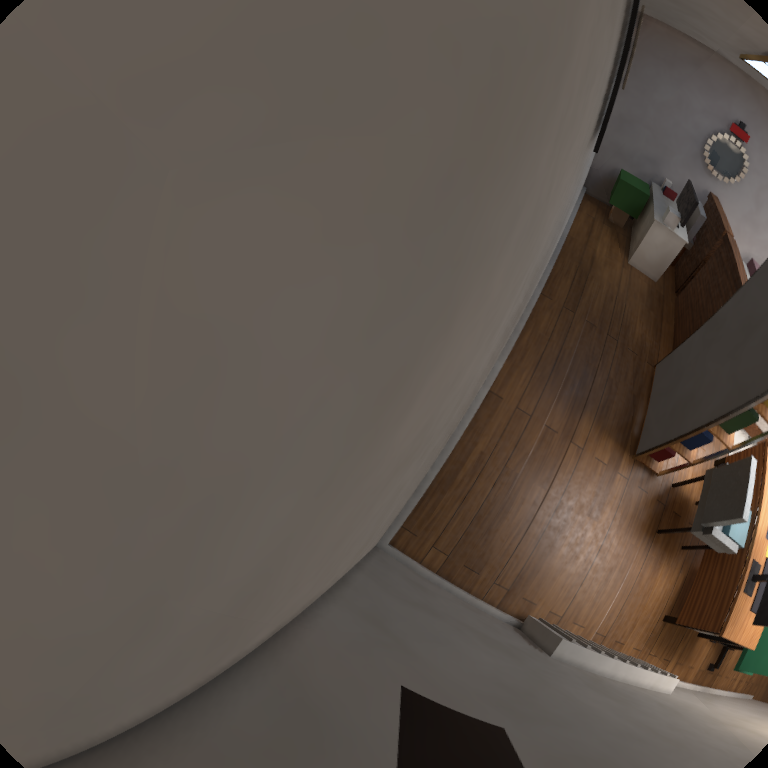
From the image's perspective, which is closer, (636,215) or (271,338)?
(271,338)

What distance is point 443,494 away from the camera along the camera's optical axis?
2067mm

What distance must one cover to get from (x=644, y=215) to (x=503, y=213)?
454.7 cm

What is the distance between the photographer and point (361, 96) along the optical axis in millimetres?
43

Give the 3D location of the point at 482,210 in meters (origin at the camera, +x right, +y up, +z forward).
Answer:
(0.050, 0.089, 0.141)

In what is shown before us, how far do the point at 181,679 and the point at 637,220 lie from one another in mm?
5204

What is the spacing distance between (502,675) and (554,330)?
261.9cm

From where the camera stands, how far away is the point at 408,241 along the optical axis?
95mm

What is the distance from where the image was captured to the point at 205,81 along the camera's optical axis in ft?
0.072

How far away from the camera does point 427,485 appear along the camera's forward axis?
200.7cm

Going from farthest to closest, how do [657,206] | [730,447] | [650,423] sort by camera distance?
1. [657,206]
2. [650,423]
3. [730,447]

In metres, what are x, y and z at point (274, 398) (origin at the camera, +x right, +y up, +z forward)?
(-0.028, -0.004, 0.079)

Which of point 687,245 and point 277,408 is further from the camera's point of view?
point 687,245

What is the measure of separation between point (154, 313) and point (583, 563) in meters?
2.631

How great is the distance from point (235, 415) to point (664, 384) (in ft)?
10.166

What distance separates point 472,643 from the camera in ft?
2.741

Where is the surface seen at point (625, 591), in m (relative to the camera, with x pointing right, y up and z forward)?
(1.883, -1.618, 1.582)

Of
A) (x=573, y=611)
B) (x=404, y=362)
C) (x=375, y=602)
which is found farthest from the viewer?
(x=573, y=611)

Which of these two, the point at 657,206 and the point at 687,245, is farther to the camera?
the point at 687,245

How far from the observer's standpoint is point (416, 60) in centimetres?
4.5

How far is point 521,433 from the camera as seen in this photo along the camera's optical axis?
2194 mm

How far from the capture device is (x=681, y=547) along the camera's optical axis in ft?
5.306

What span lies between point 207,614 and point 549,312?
307.7 centimetres
